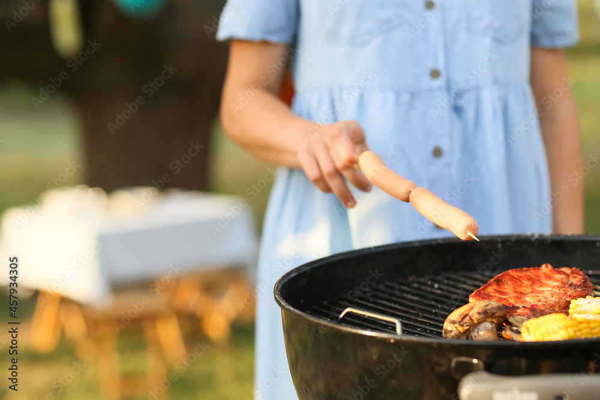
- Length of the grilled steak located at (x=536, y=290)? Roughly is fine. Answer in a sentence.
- The object referred to as the grilled steak located at (x=536, y=290) is roughly 0.2 meters long.
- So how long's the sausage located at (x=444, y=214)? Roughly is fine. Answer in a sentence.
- The longest visible dimension of the sausage located at (x=444, y=214) is 0.1 meters.
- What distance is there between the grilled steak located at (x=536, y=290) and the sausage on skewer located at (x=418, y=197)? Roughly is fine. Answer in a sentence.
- The actual distance between the grilled steak located at (x=536, y=290) and the sausage on skewer located at (x=418, y=197) is close to 0.3 meters.
